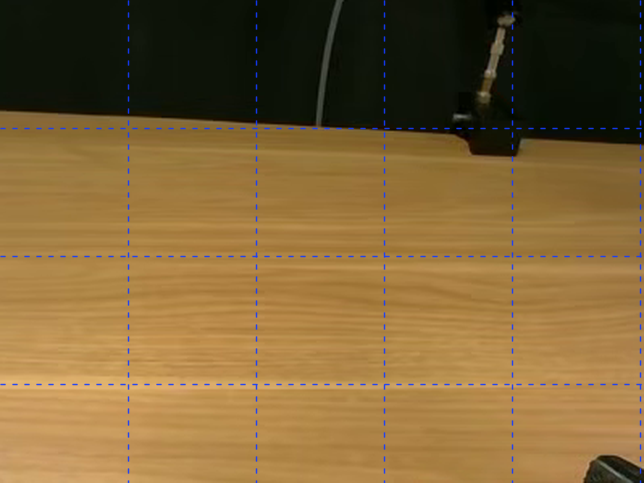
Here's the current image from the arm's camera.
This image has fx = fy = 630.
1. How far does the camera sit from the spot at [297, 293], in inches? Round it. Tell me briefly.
Somewhere near 15in.
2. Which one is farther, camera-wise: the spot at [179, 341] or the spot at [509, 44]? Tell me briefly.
The spot at [509, 44] sits farther back.
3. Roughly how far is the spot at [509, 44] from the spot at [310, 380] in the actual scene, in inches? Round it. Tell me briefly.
Close to 21in.
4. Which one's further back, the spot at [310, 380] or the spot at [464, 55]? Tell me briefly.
The spot at [464, 55], by depth.
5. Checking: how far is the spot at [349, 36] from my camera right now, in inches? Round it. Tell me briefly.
27in.
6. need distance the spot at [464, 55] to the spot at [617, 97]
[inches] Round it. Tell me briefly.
The distance is about 8in.
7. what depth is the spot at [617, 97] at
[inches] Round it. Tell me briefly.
Somewhere near 30in.
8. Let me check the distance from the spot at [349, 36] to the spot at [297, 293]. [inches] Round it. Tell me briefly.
Around 15in.
